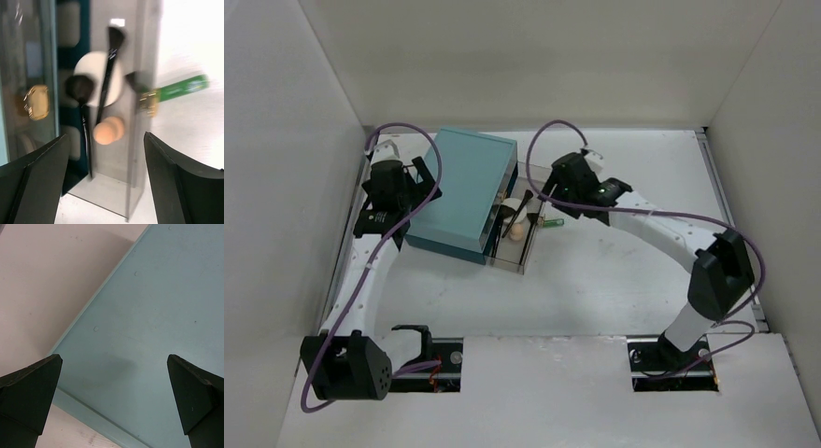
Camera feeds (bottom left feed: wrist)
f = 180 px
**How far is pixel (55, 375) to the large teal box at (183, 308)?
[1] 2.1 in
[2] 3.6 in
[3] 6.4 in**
3

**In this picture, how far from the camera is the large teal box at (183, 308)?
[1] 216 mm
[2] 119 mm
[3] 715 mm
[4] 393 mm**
1

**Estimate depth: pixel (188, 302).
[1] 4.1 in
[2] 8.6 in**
2

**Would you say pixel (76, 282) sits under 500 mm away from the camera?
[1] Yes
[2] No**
1

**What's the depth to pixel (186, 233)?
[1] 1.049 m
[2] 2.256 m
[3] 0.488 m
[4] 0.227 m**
4

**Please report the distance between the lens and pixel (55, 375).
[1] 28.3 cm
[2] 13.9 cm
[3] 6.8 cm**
2

